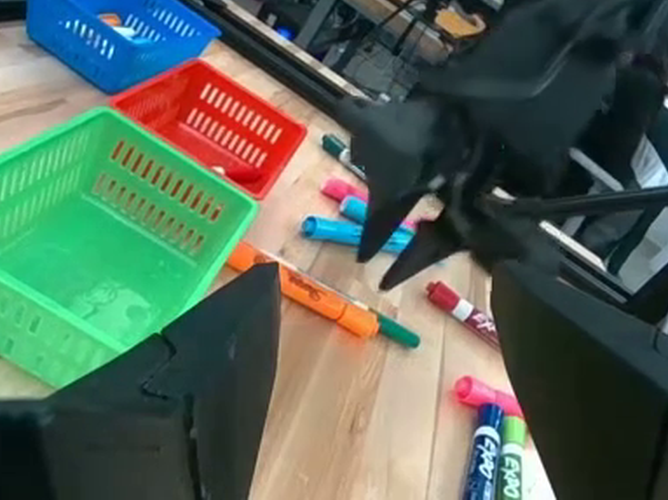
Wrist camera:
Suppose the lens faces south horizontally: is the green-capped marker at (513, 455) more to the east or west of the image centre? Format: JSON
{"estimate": "west"}
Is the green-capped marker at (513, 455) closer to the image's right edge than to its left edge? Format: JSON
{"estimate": "yes"}
